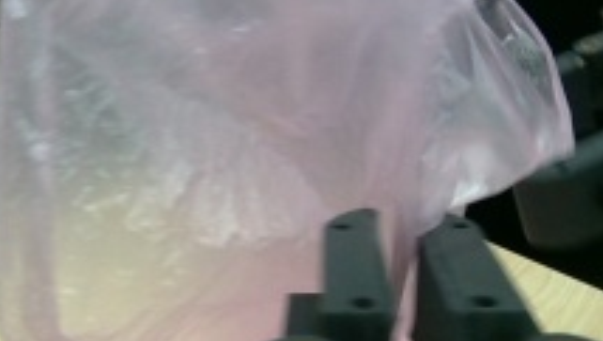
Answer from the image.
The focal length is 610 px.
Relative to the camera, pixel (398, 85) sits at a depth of 119 mm.
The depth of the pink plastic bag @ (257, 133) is 129 mm.
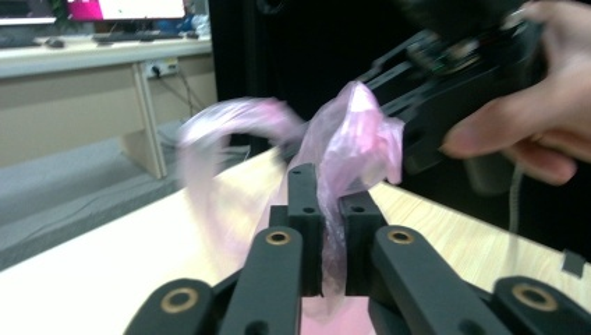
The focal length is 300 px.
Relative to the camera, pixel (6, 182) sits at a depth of 1717 mm.
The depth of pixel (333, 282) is 86 mm.
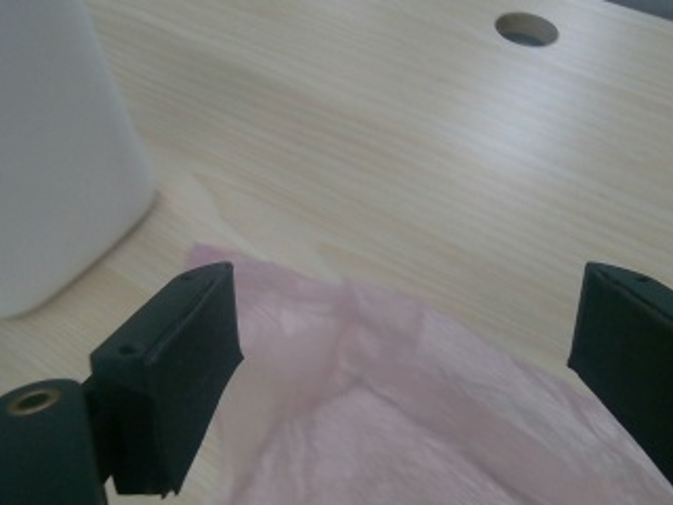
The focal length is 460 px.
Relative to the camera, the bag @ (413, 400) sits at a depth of 192 mm.
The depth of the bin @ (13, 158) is 172 mm.
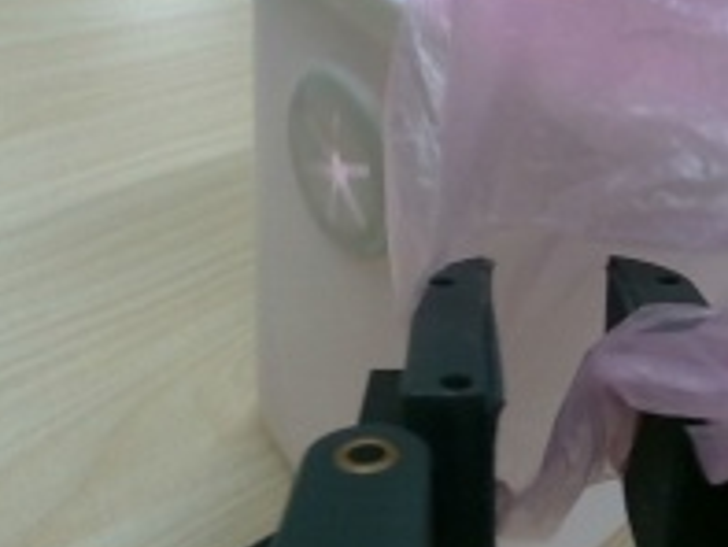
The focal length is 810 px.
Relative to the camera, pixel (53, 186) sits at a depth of 317 mm.
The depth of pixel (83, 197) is 315 mm.
